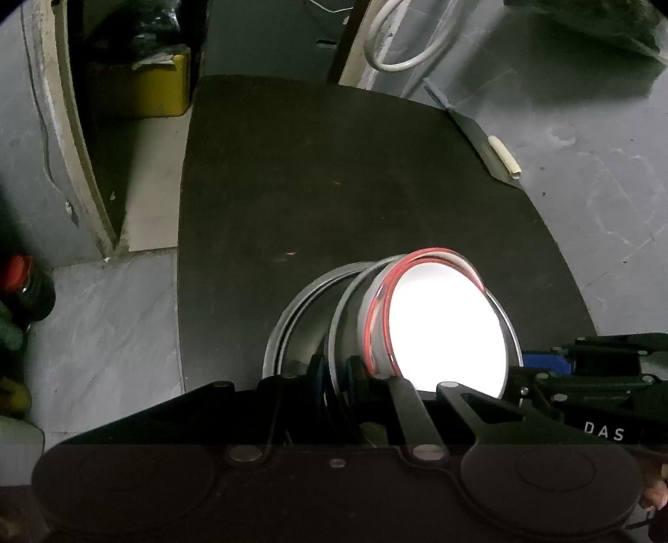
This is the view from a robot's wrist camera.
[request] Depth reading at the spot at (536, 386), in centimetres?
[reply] ~13.0cm
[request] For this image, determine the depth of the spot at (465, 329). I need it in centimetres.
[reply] ~14.8cm
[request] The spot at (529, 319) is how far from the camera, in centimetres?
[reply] ~27.6cm
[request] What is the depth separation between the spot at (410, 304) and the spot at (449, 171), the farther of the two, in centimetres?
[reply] ~22.0cm
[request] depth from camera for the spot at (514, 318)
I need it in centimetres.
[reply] ~26.9cm
